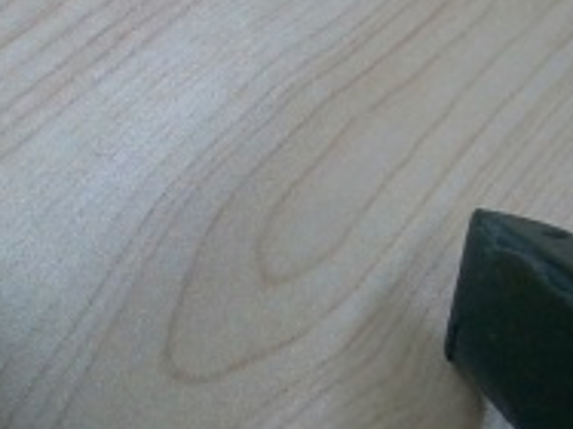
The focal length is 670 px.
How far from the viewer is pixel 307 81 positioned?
13.1 centimetres

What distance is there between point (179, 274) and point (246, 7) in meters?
0.06

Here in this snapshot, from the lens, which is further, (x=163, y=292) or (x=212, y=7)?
(x=212, y=7)

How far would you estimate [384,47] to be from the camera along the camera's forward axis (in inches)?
5.44

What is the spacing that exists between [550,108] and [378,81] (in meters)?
0.03

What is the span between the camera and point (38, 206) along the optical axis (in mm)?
107

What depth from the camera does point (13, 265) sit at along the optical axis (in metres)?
0.10

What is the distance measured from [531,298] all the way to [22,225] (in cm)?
7.5

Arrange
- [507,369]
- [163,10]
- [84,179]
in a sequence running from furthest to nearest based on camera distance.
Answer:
[163,10] → [84,179] → [507,369]

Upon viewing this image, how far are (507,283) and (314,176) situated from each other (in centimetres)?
4.1

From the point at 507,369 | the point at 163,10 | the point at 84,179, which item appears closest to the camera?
the point at 507,369

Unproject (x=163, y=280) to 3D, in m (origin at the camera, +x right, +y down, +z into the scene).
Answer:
(-0.020, 0.011, 0.105)

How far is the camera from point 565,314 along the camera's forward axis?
0.08 metres

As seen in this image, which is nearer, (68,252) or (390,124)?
(68,252)

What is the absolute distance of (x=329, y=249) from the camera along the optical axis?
0.11m

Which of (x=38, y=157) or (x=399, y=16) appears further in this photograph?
(x=399, y=16)

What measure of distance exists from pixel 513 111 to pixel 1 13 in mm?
99

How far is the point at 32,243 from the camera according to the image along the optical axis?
4.08 inches

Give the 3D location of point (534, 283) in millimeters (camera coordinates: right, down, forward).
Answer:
(28, 8, 84)

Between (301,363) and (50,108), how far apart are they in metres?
0.06

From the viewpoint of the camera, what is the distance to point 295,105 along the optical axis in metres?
0.13

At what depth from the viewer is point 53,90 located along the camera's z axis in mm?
119

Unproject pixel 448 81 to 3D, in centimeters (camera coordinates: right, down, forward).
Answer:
(2.9, -2.5, 13.7)
